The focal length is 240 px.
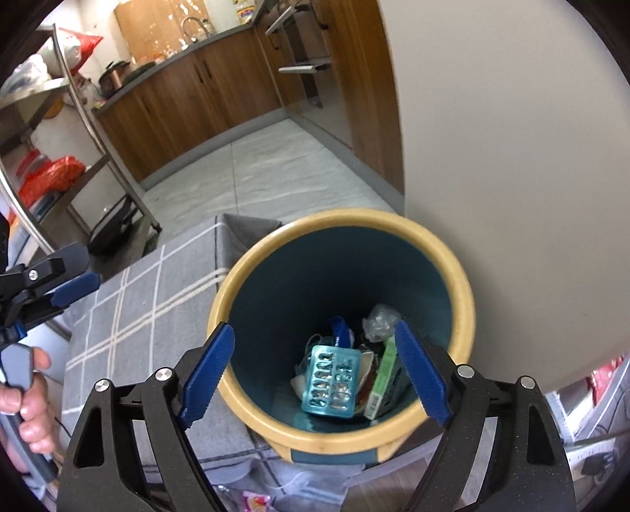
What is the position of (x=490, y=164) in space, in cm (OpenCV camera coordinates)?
(13.3, -7.3, 13.9)

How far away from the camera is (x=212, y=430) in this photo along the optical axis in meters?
0.185

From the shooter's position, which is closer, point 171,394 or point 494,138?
point 171,394

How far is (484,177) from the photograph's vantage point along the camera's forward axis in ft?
0.498

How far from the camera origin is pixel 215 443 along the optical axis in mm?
176

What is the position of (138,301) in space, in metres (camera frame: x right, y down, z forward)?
(-0.318, 0.074, 0.347)

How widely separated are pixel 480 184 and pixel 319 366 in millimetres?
285

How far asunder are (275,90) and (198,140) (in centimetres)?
62.7

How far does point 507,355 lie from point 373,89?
0.509 m

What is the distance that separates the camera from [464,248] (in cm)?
22.0

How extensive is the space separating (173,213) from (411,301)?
3.710 feet

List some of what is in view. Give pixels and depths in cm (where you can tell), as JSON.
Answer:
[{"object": "metal shelf rack", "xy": [98, 167]}, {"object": "teal blister pack", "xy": [333, 382], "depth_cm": 28.8}, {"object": "green box", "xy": [384, 374], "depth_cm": 28.8}]

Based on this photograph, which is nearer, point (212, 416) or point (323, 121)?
point (212, 416)

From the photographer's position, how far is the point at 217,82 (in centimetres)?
114.1

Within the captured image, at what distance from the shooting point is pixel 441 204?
9.07 inches

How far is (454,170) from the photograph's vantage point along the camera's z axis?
0.186m

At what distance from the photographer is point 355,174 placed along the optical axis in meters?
0.808

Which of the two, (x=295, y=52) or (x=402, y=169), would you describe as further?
(x=295, y=52)
